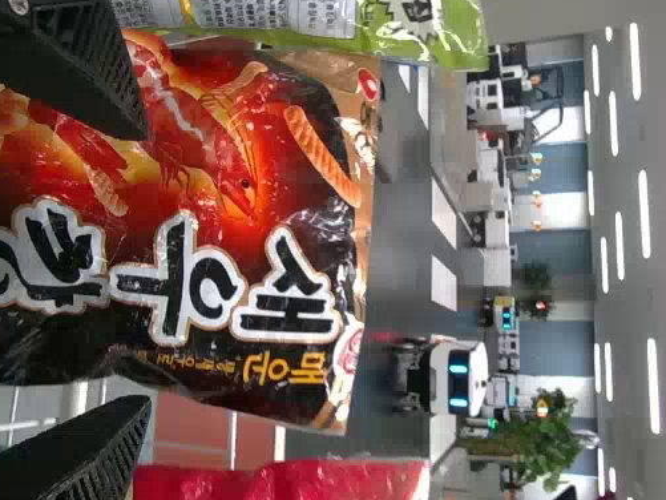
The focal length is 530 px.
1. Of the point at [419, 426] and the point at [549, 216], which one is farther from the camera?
the point at [549, 216]
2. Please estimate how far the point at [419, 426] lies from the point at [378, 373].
approx. 1.36 metres
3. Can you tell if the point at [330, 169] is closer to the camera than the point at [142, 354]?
no
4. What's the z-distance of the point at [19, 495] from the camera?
approx. 0.10 metres
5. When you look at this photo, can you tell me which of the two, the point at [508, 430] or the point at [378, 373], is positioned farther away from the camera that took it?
the point at [508, 430]
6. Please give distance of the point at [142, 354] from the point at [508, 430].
approx. 7.10 metres
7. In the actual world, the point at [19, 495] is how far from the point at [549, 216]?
approx. 8.29 metres
